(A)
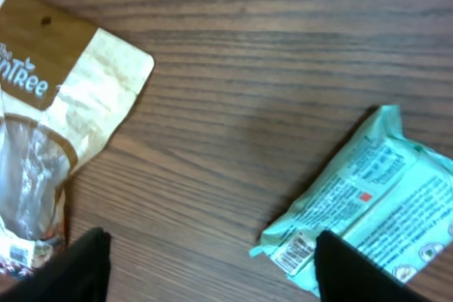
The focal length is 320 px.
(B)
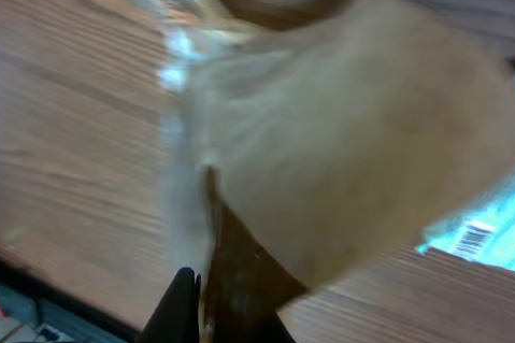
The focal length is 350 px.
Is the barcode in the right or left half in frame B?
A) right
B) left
A) right
